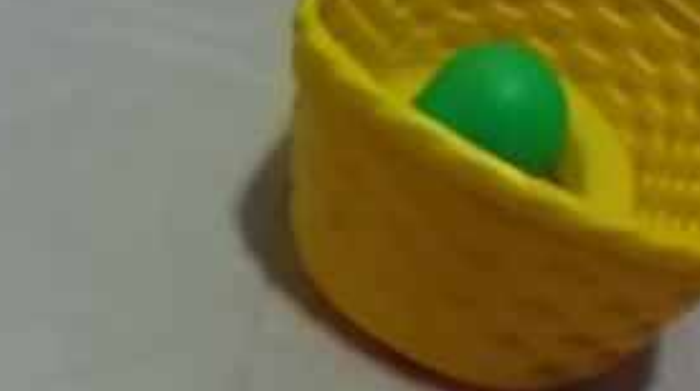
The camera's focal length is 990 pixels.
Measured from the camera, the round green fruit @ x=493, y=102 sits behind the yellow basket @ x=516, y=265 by four inches.
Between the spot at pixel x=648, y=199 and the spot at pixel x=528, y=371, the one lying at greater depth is the spot at pixel x=648, y=199.
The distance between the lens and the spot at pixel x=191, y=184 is sixteen inches.
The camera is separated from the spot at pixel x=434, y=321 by thirteen inches.
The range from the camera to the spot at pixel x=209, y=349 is thirteen inches.
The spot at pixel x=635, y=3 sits eighteen inches from the camera.
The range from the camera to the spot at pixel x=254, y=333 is fourteen inches.
